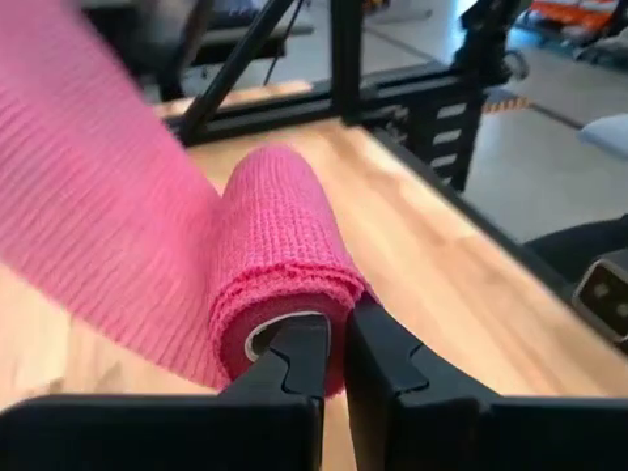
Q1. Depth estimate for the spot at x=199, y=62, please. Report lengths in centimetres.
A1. 81.1 centimetres

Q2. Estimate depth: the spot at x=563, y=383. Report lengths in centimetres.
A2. 27.4 centimetres

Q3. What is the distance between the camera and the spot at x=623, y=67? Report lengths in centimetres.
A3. 300.9 centimetres

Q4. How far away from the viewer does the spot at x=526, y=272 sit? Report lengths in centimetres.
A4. 35.4 centimetres

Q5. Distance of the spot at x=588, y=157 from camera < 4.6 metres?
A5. yes

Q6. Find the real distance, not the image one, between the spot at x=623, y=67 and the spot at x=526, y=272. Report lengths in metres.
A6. 3.506 metres

